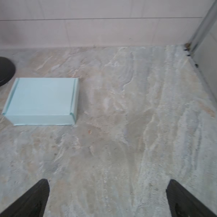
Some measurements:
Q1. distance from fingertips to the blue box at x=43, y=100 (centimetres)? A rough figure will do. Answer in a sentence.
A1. The separation between the fingertips and the blue box at x=43, y=100 measures 25 cm.

